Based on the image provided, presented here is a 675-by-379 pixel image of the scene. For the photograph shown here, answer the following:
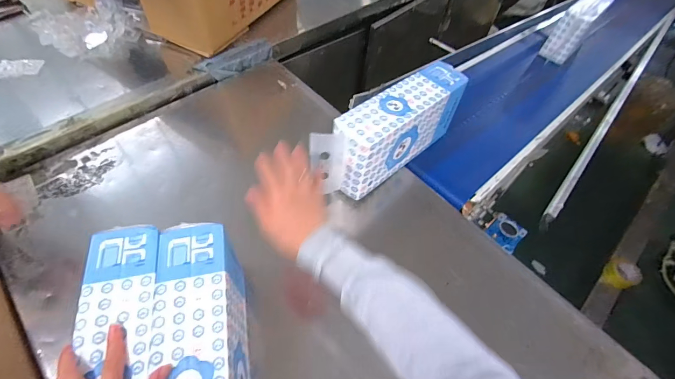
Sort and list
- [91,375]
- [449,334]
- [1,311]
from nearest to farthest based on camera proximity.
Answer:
[449,334]
[91,375]
[1,311]

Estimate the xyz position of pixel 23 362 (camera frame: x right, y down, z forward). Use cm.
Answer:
(-46.9, 25.8, 52.0)

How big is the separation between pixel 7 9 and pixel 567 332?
1.610 meters

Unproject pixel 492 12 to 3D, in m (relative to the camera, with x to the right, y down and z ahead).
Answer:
(0.846, -0.963, 1.814)

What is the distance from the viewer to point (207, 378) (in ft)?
1.287

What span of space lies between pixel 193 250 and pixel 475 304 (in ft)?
1.606

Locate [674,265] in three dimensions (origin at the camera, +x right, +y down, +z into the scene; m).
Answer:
(1.426, 0.318, 1.410)

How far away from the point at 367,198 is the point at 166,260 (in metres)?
0.408

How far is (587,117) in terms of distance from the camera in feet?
6.333

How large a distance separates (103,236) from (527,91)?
1.133 meters

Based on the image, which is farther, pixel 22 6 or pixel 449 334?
pixel 22 6

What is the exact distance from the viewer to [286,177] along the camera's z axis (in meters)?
0.460

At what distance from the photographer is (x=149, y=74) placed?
100.0 cm

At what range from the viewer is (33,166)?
735 mm

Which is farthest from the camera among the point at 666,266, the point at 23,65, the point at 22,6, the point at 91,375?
the point at 666,266

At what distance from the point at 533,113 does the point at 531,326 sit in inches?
24.69

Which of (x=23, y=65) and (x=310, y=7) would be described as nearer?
(x=23, y=65)

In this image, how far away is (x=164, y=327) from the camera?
42.0 centimetres

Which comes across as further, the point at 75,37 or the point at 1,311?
the point at 75,37

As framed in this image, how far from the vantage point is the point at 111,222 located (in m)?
0.672

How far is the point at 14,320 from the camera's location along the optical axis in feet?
1.823

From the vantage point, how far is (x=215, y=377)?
392 millimetres

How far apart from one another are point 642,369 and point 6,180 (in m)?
1.244
